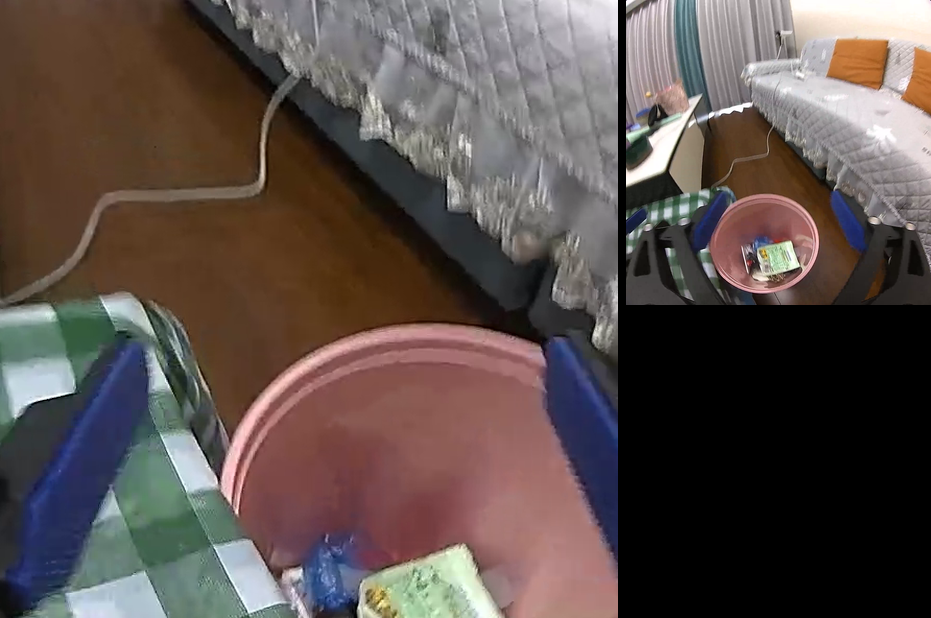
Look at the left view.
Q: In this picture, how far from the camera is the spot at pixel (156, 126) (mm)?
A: 1046 millimeters.
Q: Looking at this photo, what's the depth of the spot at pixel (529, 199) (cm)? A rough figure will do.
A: 63 centimeters.
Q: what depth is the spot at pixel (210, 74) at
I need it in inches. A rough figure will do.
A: 49 inches.
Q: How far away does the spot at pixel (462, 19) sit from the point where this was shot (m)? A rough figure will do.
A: 0.64 meters.
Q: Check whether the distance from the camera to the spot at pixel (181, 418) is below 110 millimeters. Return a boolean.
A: False
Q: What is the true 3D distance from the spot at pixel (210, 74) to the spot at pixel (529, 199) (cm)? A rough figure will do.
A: 82 centimeters.
